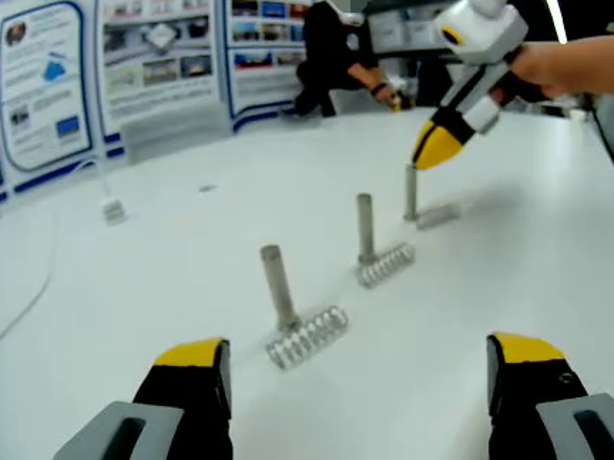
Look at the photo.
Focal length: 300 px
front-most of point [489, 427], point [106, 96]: Point [489, 427]
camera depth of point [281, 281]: 6.8 in
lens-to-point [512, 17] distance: 6.6 in
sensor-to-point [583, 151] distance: 18.8 in
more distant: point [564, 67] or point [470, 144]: Point [470, 144]
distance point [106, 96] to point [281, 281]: 83.0 in
